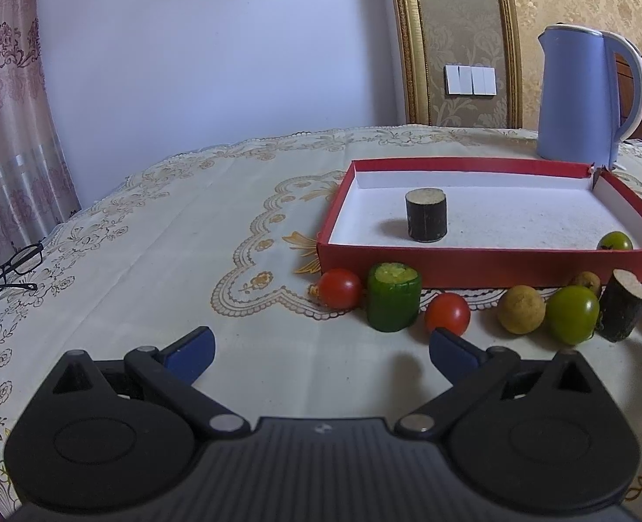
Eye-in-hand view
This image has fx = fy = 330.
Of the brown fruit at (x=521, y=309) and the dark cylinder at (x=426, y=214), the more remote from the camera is the dark cylinder.
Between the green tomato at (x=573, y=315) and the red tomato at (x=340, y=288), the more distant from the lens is the red tomato.
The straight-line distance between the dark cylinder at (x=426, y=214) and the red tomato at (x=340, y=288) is 9.8 centimeters.
